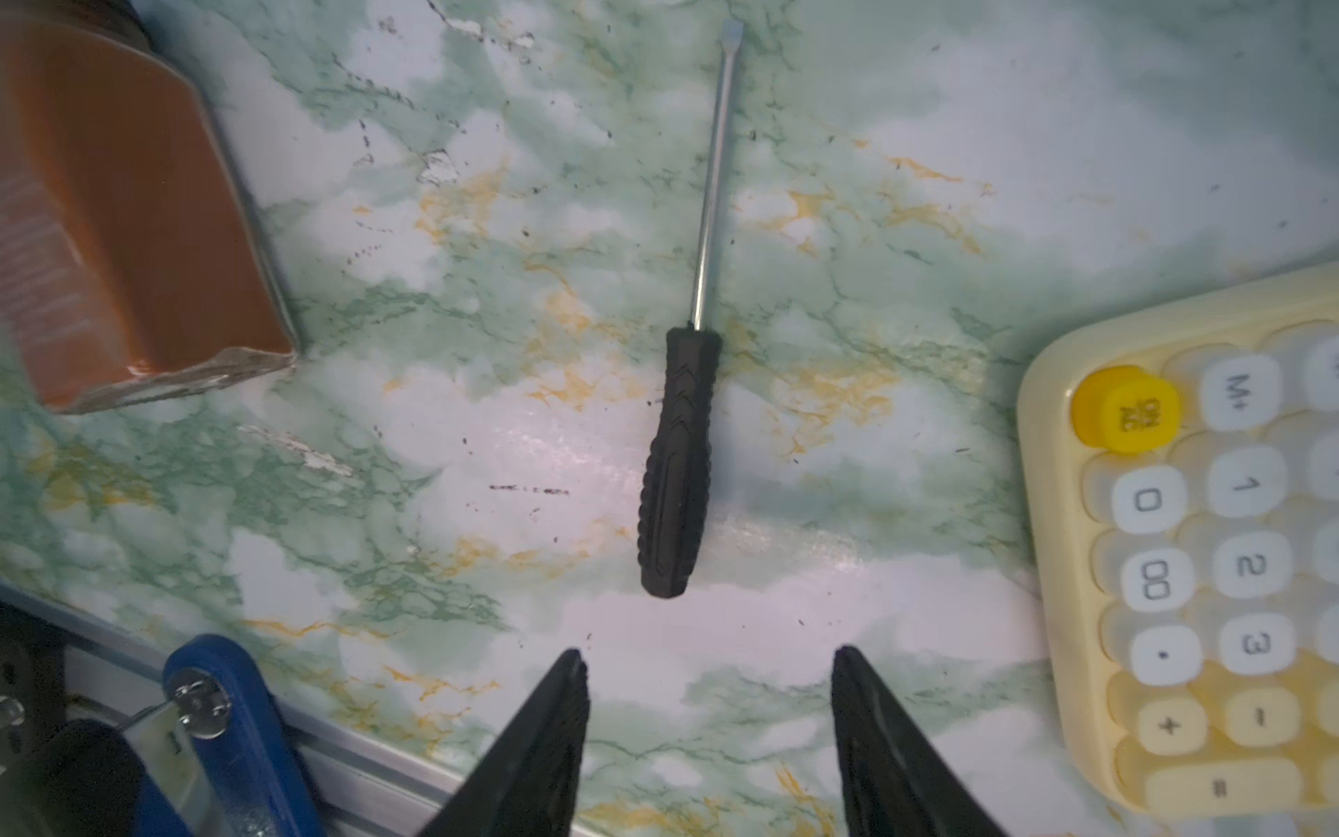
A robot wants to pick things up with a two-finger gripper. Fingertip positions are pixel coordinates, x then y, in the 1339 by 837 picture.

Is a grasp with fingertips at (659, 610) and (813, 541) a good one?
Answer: No

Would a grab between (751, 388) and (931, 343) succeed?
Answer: No

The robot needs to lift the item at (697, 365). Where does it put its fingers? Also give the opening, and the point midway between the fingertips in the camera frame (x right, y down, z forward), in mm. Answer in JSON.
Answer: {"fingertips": [[613, 449], [746, 467]], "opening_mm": 41, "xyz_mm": [-6, 14, 141]}

